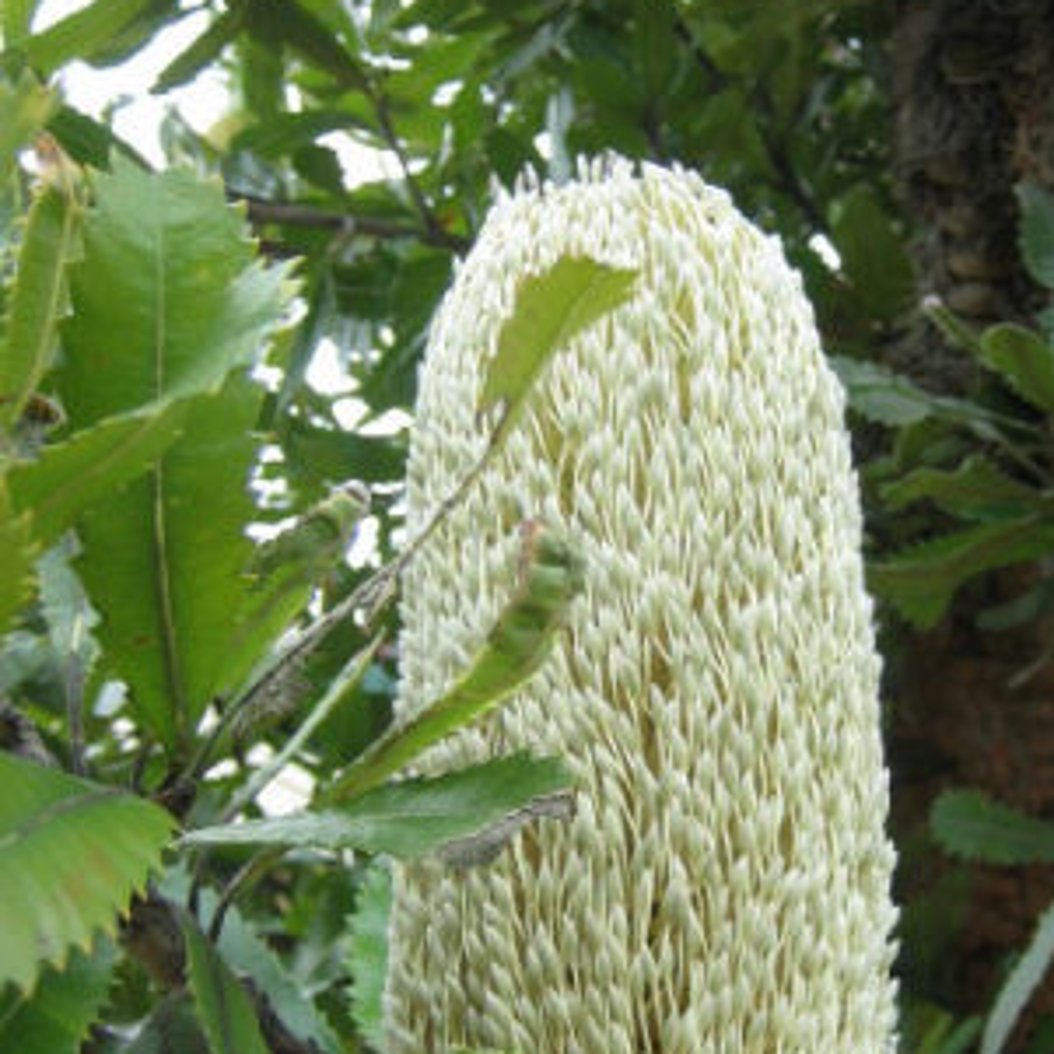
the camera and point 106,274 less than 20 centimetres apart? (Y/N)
N
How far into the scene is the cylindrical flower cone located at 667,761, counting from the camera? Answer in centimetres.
~42.9 centimetres
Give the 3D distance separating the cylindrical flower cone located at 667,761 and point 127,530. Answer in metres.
~0.096 metres
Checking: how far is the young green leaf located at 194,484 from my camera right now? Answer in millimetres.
~410 millimetres
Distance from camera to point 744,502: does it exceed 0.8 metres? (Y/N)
N
